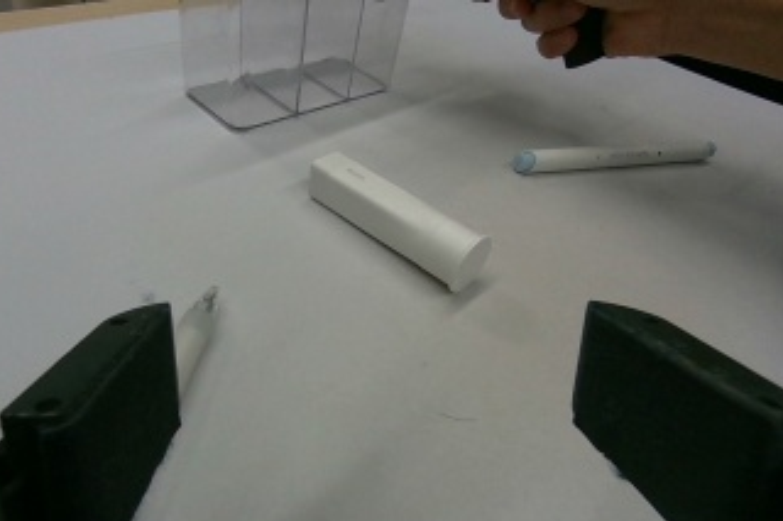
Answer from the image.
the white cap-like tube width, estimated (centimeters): 2.4
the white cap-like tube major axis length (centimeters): 9.1
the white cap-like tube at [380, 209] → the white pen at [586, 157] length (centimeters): 15.5
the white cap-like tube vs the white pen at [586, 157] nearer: white cap-like tube
